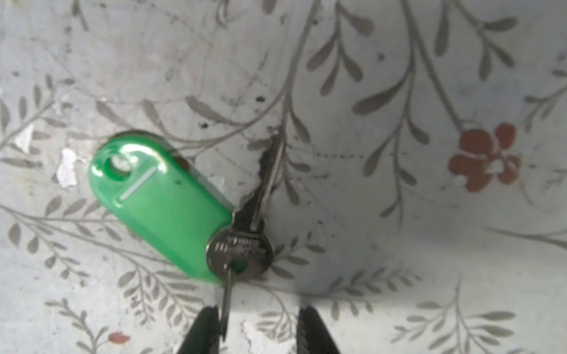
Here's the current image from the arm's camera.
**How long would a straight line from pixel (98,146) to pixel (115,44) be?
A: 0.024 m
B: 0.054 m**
A

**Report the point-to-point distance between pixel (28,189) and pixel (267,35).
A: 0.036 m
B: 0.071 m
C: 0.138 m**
B

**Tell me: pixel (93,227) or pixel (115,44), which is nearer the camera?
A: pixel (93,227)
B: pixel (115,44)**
B

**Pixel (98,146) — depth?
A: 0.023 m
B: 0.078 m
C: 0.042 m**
B

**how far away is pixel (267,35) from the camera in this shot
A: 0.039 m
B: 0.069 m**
B

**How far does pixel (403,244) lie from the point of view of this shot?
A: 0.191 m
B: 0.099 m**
B

